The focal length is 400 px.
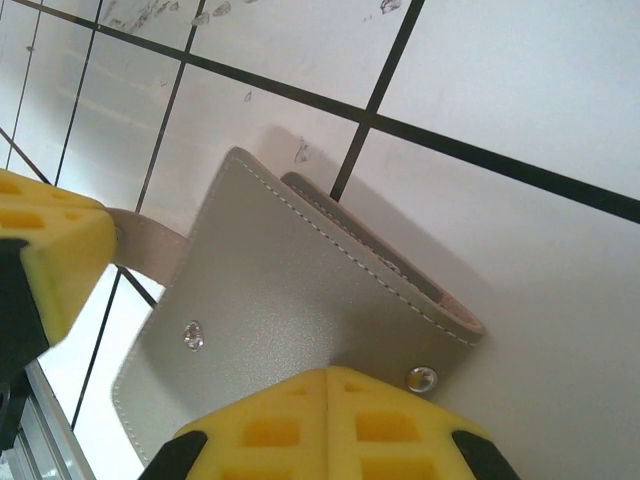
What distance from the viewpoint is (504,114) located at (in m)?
0.087

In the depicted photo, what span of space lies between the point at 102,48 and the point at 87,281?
0.160m

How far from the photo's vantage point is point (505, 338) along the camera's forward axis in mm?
85

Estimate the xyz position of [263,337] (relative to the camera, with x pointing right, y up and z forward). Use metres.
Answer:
(-0.014, -0.024, 0.100)

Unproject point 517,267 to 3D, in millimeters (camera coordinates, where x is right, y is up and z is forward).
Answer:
(42, -5, 84)

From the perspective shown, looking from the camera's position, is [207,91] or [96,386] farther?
[96,386]

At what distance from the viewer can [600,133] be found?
7.6 cm

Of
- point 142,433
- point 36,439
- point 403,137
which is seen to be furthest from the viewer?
point 36,439

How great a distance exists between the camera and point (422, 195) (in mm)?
98

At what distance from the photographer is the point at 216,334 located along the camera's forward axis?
10.8 cm

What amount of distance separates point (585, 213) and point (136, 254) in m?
0.126

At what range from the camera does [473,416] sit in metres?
0.088

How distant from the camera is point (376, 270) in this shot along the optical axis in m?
0.088

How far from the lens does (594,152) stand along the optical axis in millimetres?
77

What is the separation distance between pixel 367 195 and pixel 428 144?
21 mm

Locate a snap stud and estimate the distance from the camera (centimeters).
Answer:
(421,378), 8.7 centimeters

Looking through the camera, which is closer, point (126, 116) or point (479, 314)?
point (479, 314)

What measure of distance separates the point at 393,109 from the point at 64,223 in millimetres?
95
